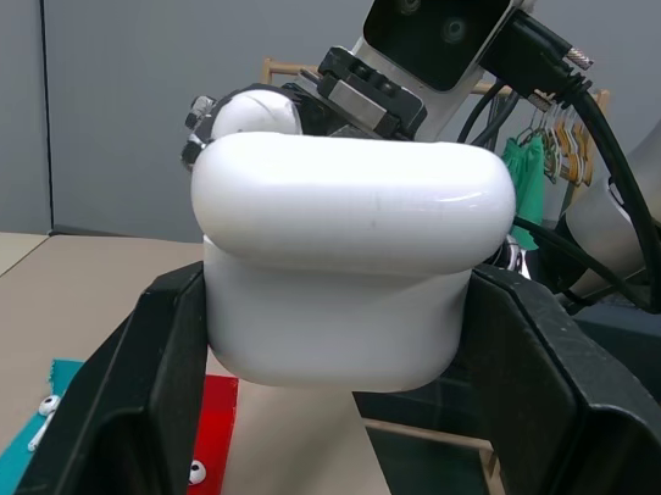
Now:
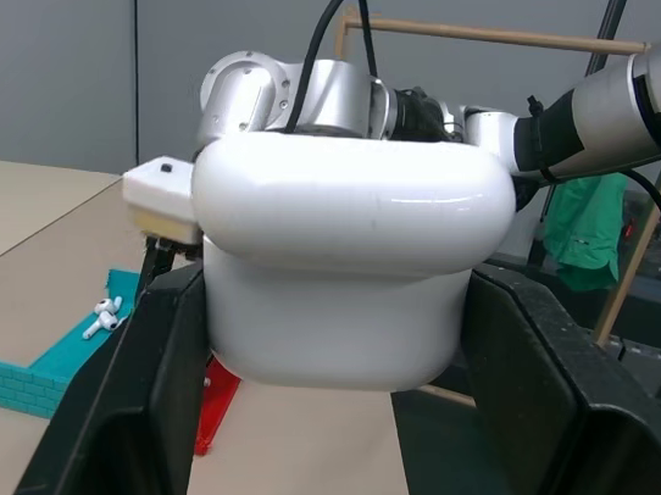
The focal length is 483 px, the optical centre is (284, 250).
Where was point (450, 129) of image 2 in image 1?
hidden
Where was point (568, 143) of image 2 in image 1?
hidden
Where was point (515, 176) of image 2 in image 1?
hidden
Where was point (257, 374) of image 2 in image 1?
on the gripper
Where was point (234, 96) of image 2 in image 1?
moved
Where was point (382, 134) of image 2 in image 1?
hidden
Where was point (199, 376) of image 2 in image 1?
on the gripper
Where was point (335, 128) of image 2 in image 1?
hidden
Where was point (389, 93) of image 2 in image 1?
hidden
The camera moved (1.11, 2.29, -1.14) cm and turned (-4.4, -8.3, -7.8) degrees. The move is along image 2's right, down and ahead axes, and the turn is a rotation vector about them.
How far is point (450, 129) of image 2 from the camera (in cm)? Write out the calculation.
Match in image 1: hidden, so can't triangulate
Depth ≈ 36.1 cm
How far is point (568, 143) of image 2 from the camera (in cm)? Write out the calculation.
Match in image 1: hidden, so can't triangulate
Depth ≈ 31.6 cm
